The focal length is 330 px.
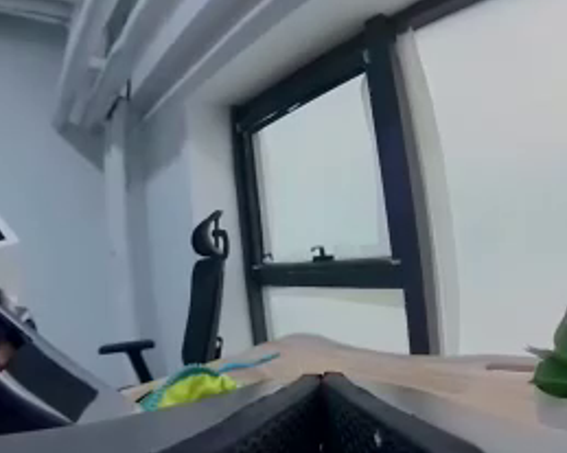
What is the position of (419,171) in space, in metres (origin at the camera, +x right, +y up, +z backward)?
(0.441, 0.179, -1.014)

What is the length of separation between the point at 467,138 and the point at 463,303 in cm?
53.3

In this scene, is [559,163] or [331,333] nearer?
[559,163]

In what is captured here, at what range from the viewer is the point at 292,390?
9.5 centimetres

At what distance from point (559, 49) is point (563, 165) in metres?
0.336

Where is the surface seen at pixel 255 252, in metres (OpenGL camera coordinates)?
(-0.148, -0.136, -1.712)

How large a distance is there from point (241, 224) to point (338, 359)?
1.083 m

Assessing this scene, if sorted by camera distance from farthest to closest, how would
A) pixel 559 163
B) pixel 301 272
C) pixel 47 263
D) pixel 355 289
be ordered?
pixel 47 263
pixel 301 272
pixel 355 289
pixel 559 163

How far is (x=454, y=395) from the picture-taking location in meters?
0.493

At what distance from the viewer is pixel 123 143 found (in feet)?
6.585

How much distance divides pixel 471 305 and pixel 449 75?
2.488 ft

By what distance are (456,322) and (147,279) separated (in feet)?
5.942

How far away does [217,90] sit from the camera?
1.521 metres

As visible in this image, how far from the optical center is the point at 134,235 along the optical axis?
206.3 centimetres

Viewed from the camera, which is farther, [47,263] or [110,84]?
[47,263]

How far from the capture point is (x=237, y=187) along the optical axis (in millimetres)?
1742

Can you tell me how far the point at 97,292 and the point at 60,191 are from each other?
0.720 meters

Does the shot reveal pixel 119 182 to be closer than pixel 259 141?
No

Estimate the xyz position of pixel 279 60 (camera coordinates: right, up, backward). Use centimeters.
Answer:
(-2.8, 69.1, -128.9)

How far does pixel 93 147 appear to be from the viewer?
87.08 inches

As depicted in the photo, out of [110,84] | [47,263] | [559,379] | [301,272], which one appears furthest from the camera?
[47,263]

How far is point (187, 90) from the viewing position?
1.609 metres

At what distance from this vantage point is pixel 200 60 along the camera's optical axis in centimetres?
149.8
